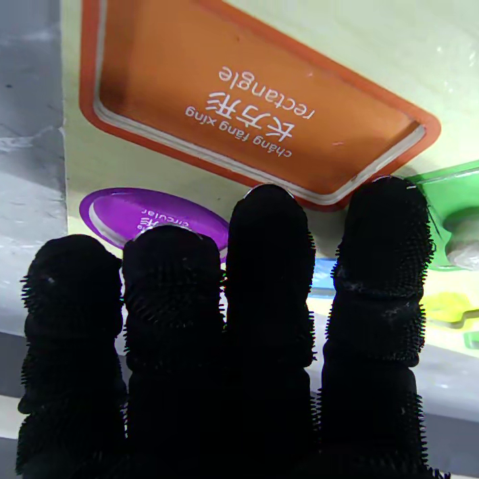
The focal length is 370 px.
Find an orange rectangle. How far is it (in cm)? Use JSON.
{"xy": [206, 86], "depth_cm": 6.8}
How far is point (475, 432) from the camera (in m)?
0.628
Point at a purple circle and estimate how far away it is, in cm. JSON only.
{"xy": [119, 210], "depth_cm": 10.9}
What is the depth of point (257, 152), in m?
0.082
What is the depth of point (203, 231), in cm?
11.5
